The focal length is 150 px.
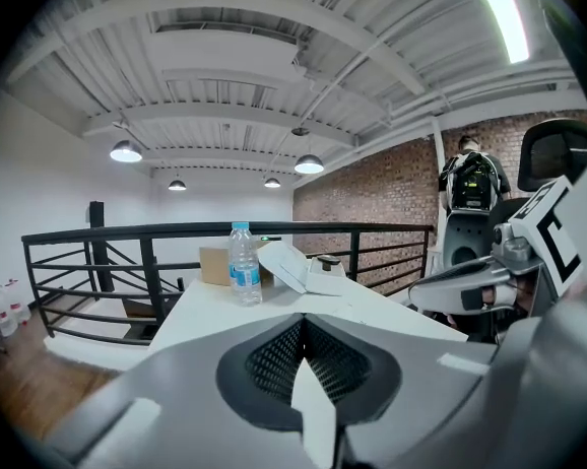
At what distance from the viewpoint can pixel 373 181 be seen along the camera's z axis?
8.970 ft

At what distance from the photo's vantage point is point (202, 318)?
0.311 metres

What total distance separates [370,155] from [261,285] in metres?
3.329

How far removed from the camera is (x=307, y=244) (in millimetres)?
5504

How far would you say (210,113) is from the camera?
6.589 ft

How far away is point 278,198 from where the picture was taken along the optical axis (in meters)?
6.124

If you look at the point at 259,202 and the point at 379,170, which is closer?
the point at 379,170

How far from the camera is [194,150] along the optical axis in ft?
11.878

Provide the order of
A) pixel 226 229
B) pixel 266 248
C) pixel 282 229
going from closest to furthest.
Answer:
1. pixel 266 248
2. pixel 226 229
3. pixel 282 229

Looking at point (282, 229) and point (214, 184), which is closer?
point (282, 229)

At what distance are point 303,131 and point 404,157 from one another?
1744 millimetres

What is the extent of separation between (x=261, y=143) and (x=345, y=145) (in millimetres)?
2184

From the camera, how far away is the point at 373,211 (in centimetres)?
277.0

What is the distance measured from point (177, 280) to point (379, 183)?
6007 millimetres

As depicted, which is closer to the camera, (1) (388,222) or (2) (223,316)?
(2) (223,316)

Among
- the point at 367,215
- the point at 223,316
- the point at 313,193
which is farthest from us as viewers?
the point at 313,193

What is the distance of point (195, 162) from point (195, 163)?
0.086 m

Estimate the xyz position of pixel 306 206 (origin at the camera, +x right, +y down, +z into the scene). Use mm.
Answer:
(453, -1014, 5468)

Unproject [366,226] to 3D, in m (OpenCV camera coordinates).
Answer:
(0.583, -0.064, 1.155)

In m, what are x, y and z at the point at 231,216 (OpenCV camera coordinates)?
(-2.325, -0.667, 5.499)

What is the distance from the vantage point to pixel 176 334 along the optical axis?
0.239 m

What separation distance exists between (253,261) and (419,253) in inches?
101.74

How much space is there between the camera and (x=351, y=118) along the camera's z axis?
2421 mm
